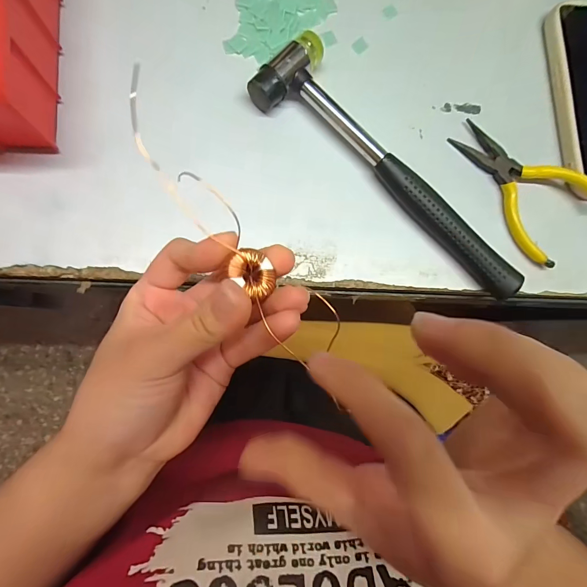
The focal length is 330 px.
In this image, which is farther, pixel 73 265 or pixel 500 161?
pixel 500 161

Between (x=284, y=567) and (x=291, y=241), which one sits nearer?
(x=284, y=567)

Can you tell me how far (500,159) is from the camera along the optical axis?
0.817 ft

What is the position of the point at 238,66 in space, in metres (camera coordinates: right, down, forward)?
(-0.041, -0.168, 0.242)

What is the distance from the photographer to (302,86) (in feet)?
0.749

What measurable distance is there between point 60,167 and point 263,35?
0.565ft

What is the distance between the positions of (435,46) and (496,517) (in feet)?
1.024

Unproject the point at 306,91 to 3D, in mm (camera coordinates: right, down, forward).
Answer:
(9, -141, 229)

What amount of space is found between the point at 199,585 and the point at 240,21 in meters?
0.348

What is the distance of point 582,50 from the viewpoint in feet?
0.966

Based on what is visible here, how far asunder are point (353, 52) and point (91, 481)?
1.060 ft

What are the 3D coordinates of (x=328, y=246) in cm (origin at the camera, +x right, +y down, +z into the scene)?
(2.5, -3.4, 23.6)

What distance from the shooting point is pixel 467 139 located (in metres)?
0.254

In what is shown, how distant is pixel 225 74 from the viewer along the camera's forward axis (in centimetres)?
23.9

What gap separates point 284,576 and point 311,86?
0.960 feet

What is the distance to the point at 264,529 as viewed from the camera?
0.581ft

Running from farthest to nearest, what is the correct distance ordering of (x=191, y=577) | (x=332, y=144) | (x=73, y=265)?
(x=332, y=144), (x=73, y=265), (x=191, y=577)

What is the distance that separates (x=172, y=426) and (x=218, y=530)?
64 millimetres

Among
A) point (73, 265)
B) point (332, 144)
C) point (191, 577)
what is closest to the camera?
point (191, 577)

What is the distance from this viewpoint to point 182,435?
0.162 meters

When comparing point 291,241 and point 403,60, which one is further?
point 403,60

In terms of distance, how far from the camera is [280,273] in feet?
0.496

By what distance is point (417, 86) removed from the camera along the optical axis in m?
0.258
